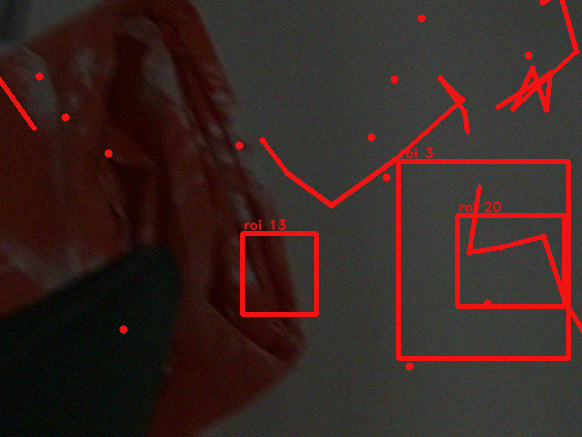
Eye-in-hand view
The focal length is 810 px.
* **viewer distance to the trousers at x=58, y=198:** 42 cm
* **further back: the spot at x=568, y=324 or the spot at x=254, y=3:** the spot at x=254, y=3
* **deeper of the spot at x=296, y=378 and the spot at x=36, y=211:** the spot at x=296, y=378
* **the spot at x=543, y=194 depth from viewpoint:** 58 cm
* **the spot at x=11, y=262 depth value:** 45 cm
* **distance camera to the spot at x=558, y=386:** 51 cm
